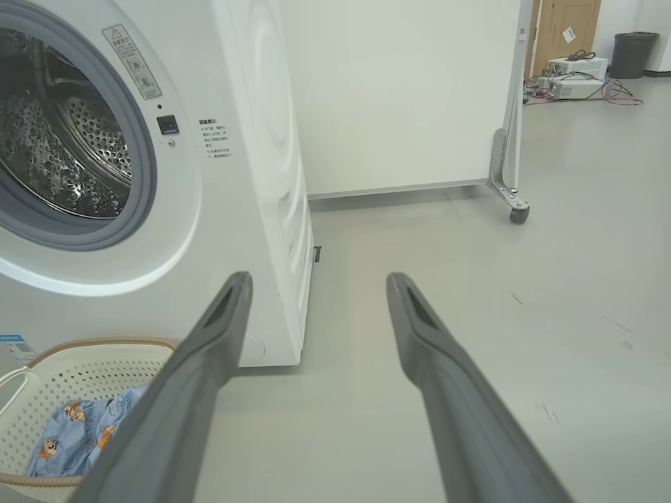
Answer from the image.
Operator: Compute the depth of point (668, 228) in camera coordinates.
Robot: about 91.7 centimeters
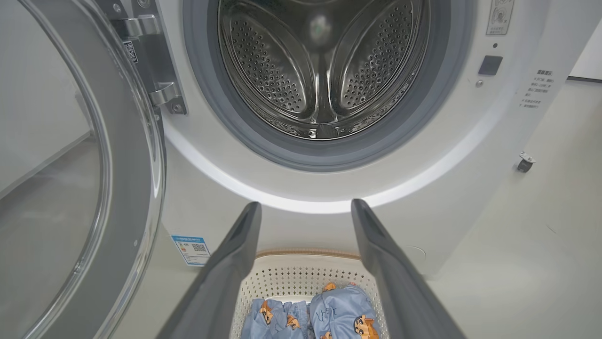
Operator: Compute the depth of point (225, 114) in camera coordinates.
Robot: about 32.6 centimeters
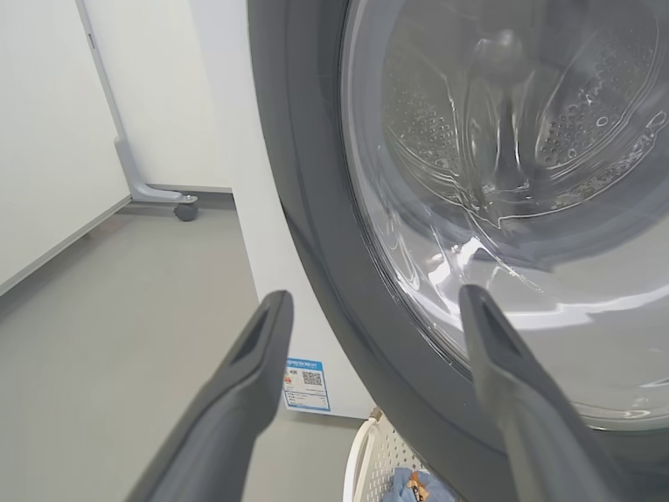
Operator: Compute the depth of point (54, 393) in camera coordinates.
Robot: about 73.5 centimeters
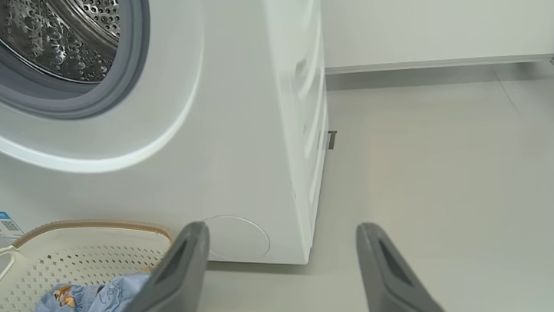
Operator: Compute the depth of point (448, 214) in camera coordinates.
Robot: about 66.5 centimeters
